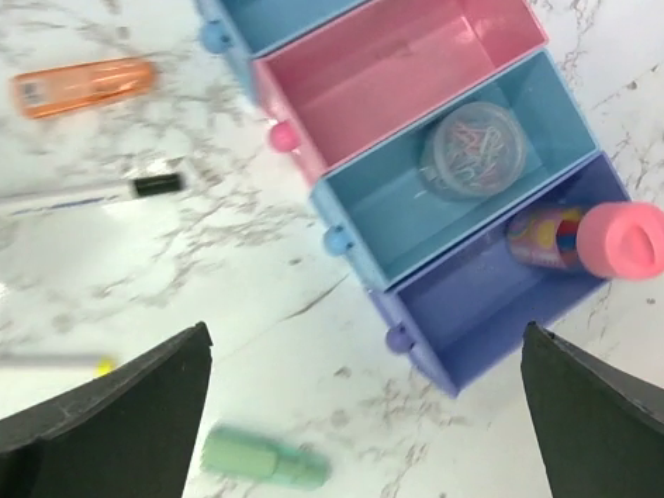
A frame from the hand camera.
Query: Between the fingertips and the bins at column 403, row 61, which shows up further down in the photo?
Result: In the photo, the fingertips appear further down.
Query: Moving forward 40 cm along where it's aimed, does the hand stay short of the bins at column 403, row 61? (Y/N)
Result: N
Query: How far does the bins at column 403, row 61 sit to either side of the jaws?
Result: 2.6 cm right, more or less.
